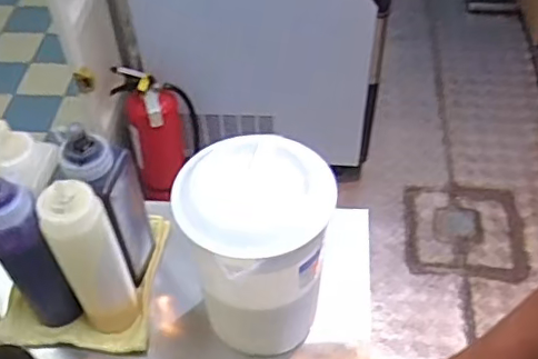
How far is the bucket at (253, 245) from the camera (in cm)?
69.4
